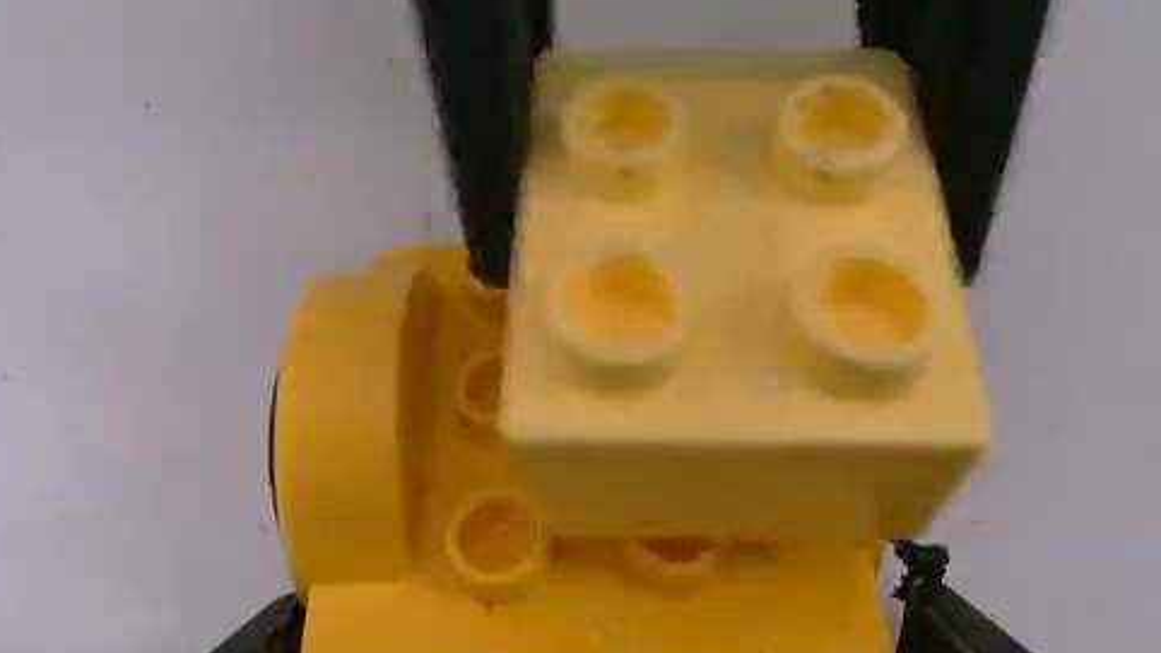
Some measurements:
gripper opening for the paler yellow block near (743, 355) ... 3.1 cm.
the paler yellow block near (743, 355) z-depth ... 6.4 cm.
